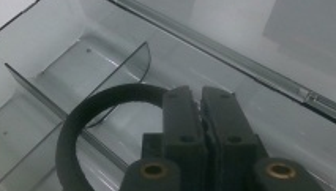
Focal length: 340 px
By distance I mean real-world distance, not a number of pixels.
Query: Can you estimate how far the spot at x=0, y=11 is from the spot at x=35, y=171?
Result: Approx. 14.3 cm.
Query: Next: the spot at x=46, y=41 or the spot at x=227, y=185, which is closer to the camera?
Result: The spot at x=227, y=185.
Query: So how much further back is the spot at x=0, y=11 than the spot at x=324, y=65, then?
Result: Approx. 6.6 cm.
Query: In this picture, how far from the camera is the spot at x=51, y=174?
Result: Approx. 18.1 cm.
